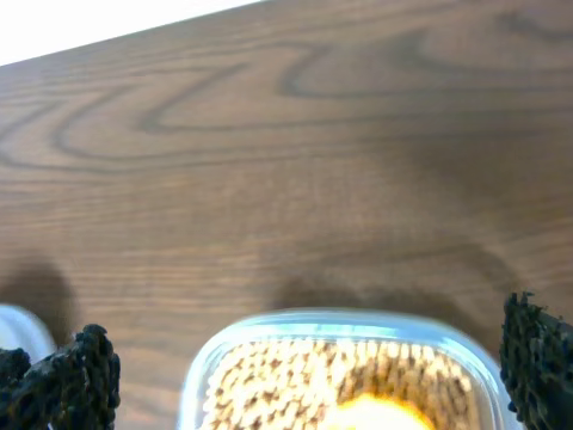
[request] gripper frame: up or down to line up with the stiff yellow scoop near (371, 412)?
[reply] down
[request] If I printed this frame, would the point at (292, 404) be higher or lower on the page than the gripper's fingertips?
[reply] lower
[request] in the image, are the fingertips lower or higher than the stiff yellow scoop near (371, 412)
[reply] higher
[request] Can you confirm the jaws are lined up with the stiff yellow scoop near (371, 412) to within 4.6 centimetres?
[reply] nope
